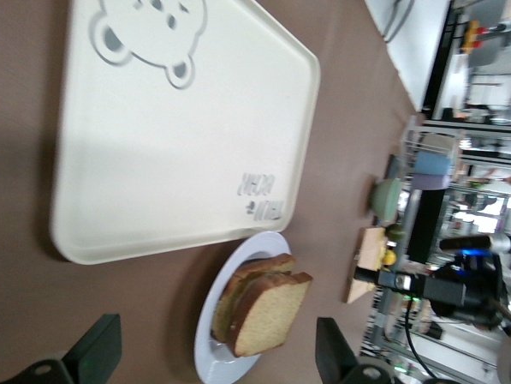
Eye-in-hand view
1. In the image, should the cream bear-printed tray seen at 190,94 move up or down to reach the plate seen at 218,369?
Down.
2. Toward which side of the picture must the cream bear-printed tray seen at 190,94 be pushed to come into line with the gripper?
Right.
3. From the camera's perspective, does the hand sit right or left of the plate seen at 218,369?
Right.
